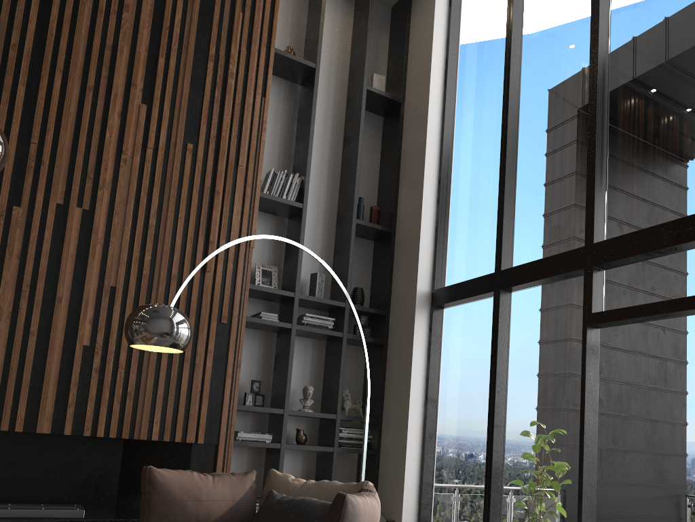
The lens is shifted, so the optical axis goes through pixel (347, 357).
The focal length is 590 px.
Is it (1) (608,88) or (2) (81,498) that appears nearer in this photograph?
(1) (608,88)

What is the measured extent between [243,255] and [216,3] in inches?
82.6

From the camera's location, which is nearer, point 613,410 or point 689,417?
point 613,410

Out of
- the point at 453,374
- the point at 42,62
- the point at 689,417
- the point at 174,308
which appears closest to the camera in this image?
the point at 174,308

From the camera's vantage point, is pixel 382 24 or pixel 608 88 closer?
pixel 608 88

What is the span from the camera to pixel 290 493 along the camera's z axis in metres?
3.67

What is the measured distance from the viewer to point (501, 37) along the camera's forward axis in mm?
5170

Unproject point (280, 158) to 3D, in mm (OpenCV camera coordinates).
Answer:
(-633, -1882, 5621)

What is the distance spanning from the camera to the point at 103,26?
4459mm

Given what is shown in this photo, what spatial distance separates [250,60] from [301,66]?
2.14 ft

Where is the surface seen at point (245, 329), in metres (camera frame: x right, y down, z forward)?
(-0.91, -0.25, 5.32)

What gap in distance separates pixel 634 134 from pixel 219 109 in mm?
3125

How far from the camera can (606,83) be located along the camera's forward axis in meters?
4.08

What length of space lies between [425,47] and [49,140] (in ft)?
11.7

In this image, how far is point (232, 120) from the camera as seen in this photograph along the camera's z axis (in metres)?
4.90

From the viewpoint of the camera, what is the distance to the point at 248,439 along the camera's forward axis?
497 centimetres

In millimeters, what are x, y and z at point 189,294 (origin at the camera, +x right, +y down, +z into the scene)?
(-1230, -490, 4611)

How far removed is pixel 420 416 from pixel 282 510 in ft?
7.18

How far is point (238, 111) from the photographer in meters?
4.90

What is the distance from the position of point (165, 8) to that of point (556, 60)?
10.1 feet

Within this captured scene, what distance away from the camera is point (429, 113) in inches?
219

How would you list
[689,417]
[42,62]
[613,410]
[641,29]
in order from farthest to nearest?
1. [689,417]
2. [613,410]
3. [42,62]
4. [641,29]

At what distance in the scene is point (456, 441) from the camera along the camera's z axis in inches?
196
